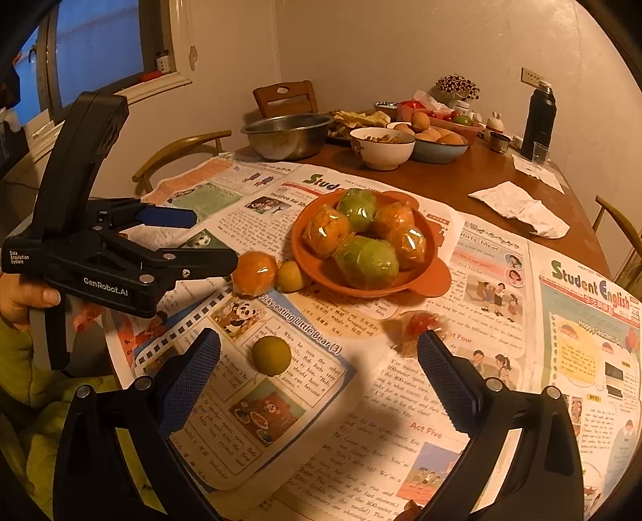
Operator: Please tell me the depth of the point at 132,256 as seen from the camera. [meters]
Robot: About 0.100 meters from the camera.
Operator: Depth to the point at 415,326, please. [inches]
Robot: Roughly 5.9 inches from the viewpoint.
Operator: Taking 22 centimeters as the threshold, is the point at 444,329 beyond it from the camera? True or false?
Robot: False.
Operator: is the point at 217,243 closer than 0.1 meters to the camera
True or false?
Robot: False.
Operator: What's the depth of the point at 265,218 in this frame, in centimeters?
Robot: 29.1 centimeters from the camera.
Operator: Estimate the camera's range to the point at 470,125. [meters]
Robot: It's roughly 0.473 meters from the lens.
